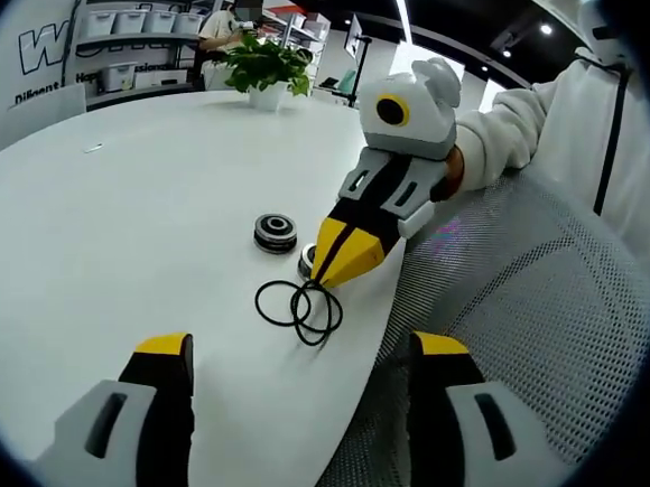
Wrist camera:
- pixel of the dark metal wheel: 276,232
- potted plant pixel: 267,67
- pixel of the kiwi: Not in the image.
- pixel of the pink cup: No pink cup in view.
